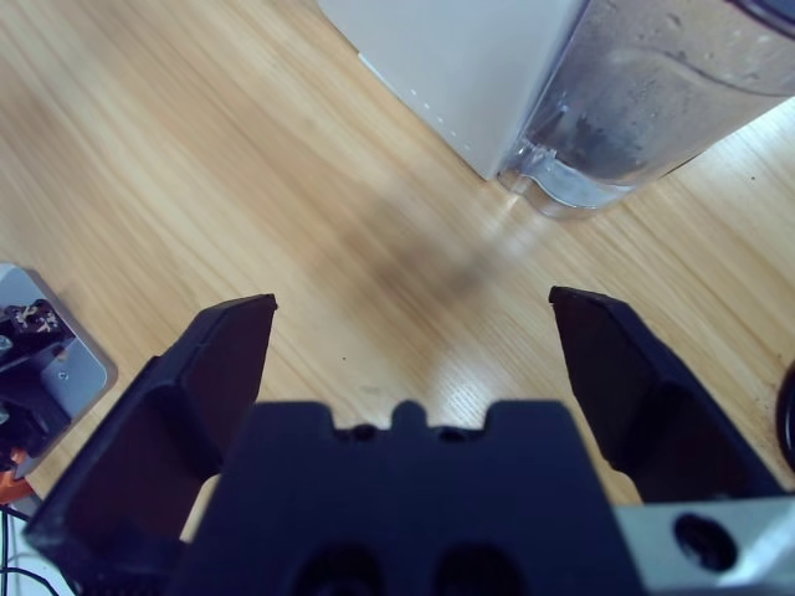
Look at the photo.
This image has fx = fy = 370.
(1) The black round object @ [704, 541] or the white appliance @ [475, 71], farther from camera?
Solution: white appliance
